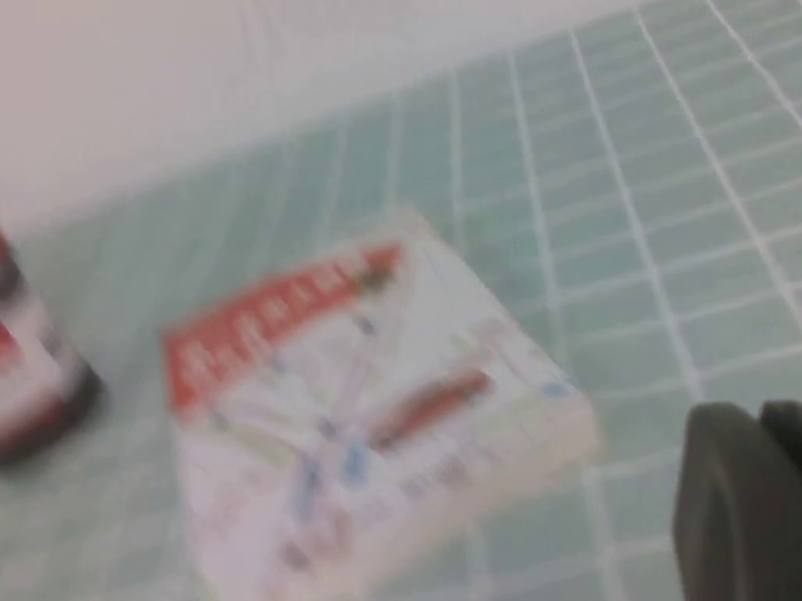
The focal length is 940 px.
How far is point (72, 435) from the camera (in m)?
0.553
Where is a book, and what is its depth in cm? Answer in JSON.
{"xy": [370, 413], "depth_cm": 42.3}
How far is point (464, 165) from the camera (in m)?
0.622
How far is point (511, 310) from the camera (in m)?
0.466
